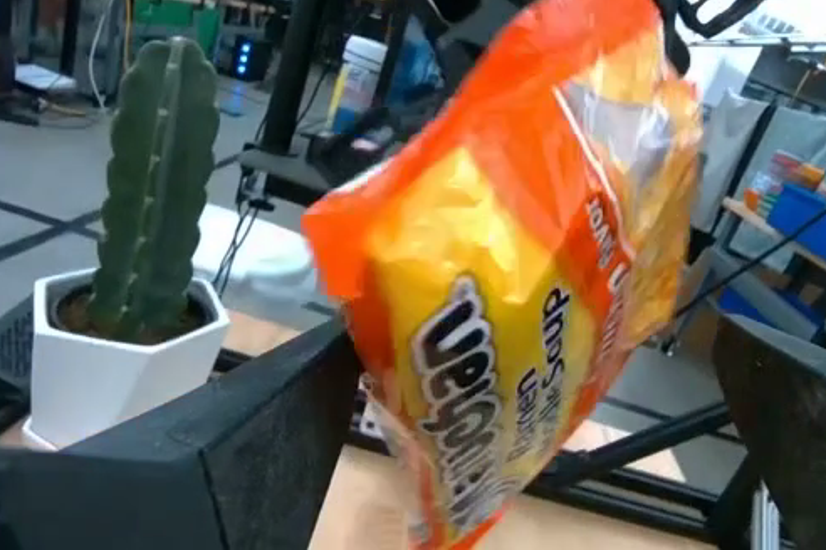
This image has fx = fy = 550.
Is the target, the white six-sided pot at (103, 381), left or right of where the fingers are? Left.
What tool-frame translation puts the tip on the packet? Left by 0.009 metres / up by 0.029 metres / back by 0.020 metres.
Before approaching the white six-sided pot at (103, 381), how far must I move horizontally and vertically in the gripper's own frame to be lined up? Left by 0.299 metres / down by 0.169 metres.
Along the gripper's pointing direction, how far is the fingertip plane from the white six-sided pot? 0.244 metres.
